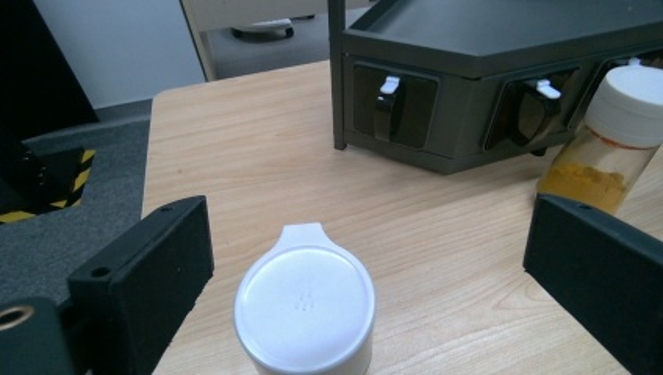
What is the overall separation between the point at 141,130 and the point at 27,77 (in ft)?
1.405

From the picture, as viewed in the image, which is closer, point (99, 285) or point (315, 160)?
point (99, 285)

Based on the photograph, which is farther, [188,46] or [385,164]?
[188,46]

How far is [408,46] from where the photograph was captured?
0.253 m

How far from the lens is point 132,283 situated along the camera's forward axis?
0.198 ft

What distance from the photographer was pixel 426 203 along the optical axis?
0.318 metres

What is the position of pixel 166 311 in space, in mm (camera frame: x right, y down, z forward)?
(-34, 26, 71)

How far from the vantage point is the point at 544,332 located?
0.229 meters

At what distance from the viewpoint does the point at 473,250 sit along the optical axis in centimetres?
28.1

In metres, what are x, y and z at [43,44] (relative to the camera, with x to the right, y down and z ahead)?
(-1.092, -0.543, 1.280)

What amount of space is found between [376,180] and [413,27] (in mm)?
164

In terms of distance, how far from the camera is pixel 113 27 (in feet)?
4.544

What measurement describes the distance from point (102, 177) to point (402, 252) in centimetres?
139.6

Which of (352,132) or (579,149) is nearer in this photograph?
(579,149)

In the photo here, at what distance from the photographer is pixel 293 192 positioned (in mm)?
335

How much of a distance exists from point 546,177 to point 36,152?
184.4 centimetres

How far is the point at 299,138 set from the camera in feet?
1.299
